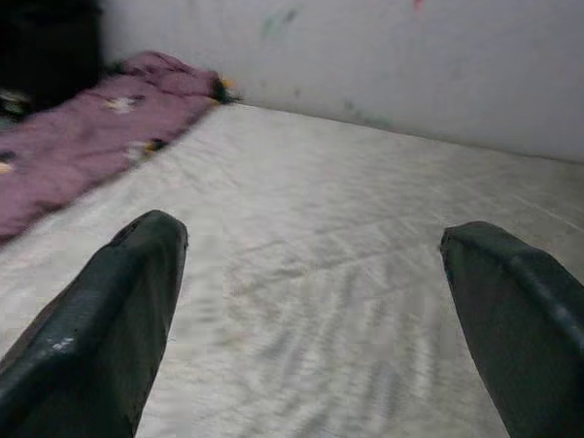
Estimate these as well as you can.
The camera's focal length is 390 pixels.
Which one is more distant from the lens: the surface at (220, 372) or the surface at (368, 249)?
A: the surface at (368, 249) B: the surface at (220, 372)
A
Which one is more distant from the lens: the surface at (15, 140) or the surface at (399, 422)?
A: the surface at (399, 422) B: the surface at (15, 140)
B
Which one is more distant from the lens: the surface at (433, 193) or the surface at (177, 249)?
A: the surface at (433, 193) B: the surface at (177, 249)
A
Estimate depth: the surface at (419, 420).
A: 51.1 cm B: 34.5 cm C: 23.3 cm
A
